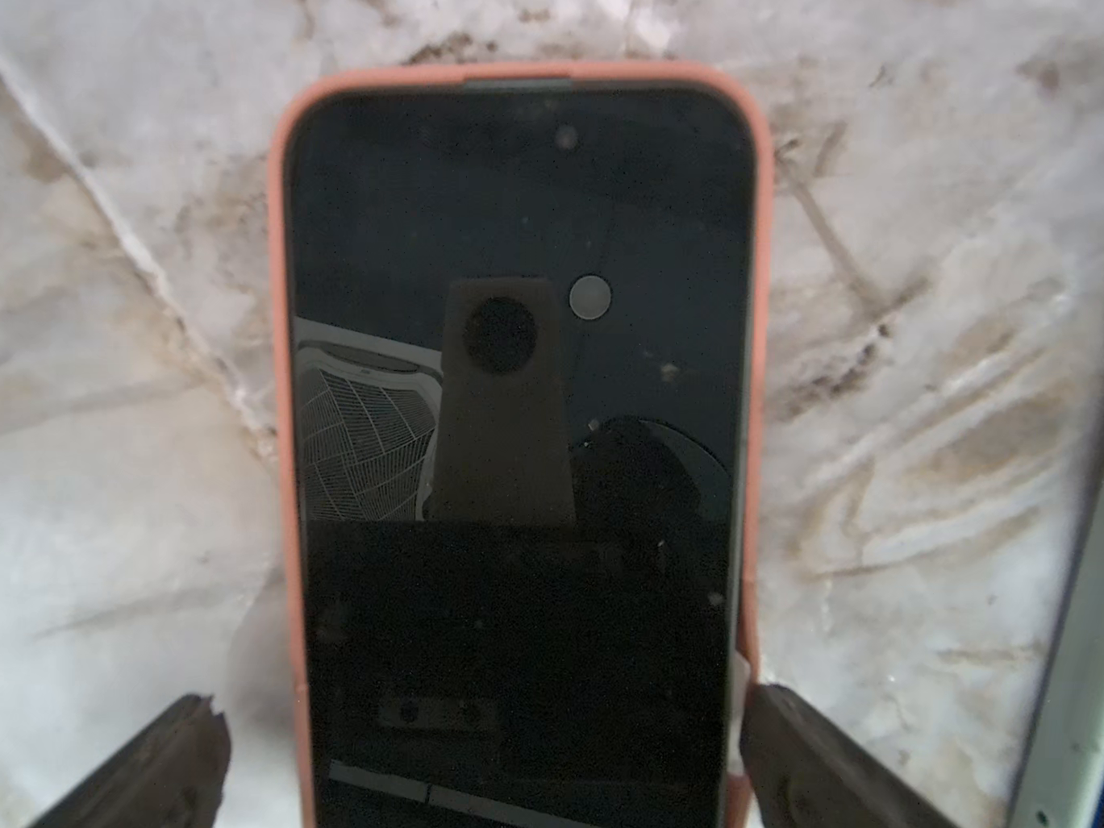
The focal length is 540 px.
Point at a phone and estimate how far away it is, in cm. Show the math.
Position in the image: (518, 221)
Edges: (281, 471), (756, 467)
Size in pixels = √((756 − 281)² + (471 − 467)²) = 475 px
True size ≈ 7.7 cm
Distance = focal length × true size ÷ size in pixels = 540 × 7.7 ÷ 475 = 8.8 cm
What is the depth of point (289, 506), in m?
0.090
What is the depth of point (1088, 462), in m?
0.090
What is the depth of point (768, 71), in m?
0.084
